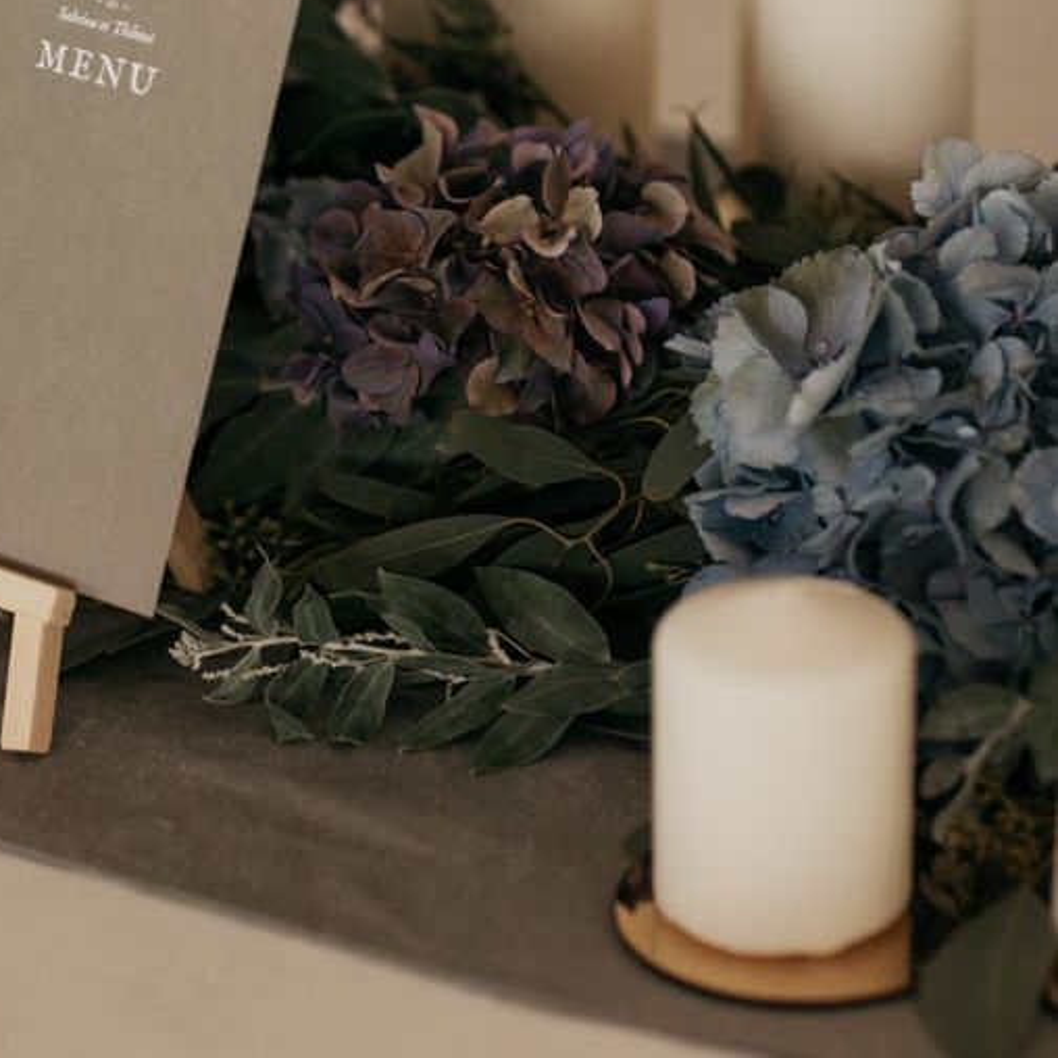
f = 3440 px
Prompt: How far is the easel leg at [32, 686] from me, looking through this camera?
(1) 975 mm (2) 455 mm
Response: 1

Prompt: Kindly provide the distance between the white pillar candle at [784, 765] and the green eucalyptus leaf at [409, 550].
(1) 187 mm (2) 121 mm
Response: 1

Prompt: I'd like the distance from the camera to the leaf cluster at [421, 659].
(1) 95 mm (2) 966 mm (3) 446 mm (4) 206 mm
Response: 2

Prompt: Which is at a greater distance from the camera, the green eucalyptus leaf at [409, 550] or the wooden candle coaster?
(1) the green eucalyptus leaf (2) the wooden candle coaster
Response: 1

